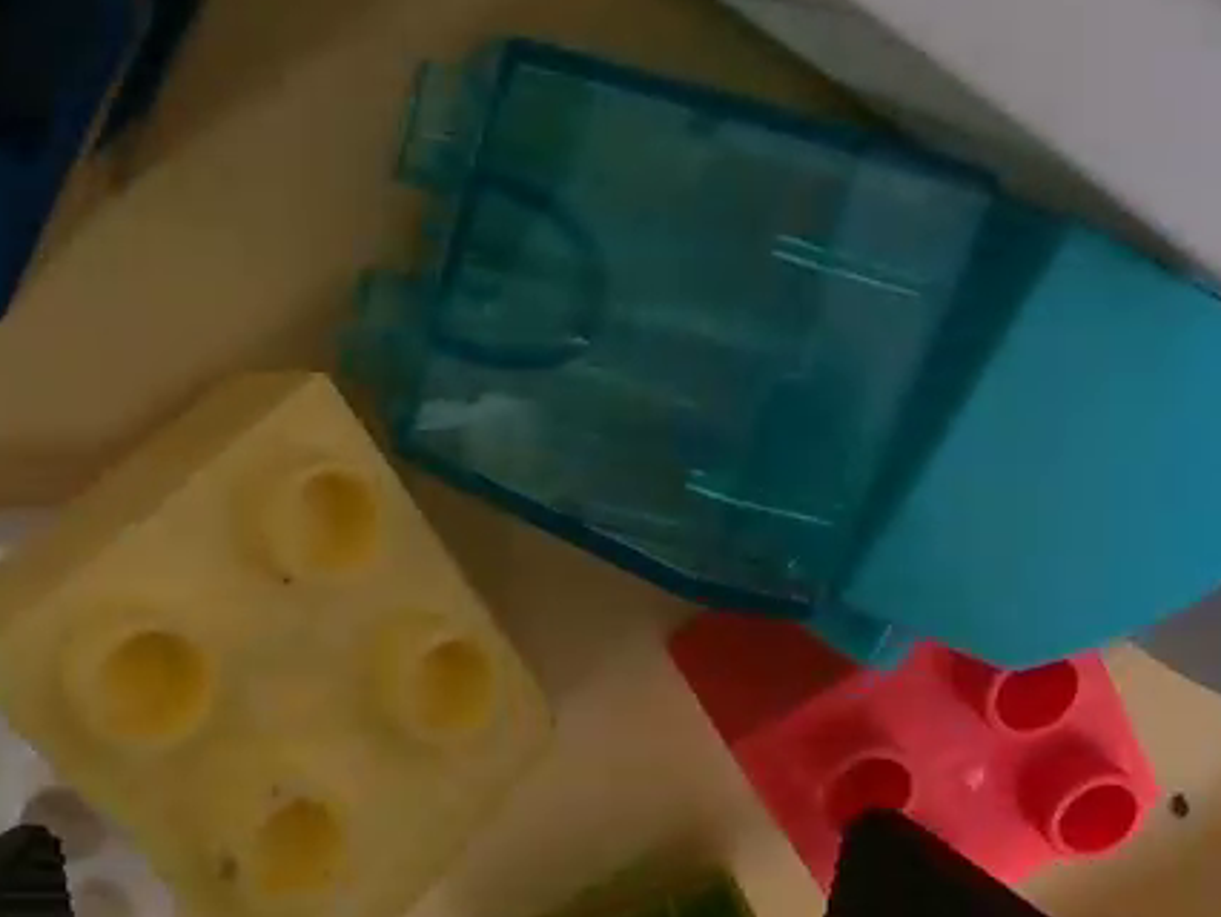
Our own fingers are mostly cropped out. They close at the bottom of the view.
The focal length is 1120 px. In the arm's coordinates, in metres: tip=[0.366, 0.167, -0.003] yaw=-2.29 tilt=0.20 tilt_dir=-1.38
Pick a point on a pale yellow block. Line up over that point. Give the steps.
Pale yellow block: at (256, 689)
Going straight down, the gripper lands at: (451, 880)
Offset right in the picture ≈ -0.015 m
Offset up in the picture ≈ 0.019 m
Picture right, in the arm's axes = (cos(yaw), sin(yaw)) = (cos(-2.29), sin(-2.29)) = (-0.659, -0.752)
Picture up, in the arm's axes = (-sin(yaw), cos(yaw)) = (0.752, -0.659)
Move = offset right × picture right + offset up × picture up = -0.015 × (-0.659, -0.752) + 0.019 × (0.752, -0.659) = (0.024, -0.001) m
Target = tip + move = (0.366, 0.167) + (0.024, -0.001) = (0.390, 0.166) m
Distance to move = √(0.024² + (-0.001)²) = 0.024 m
Lined up to begin with (within 0.02 m)? 0.024 ≥ 0.02, so no
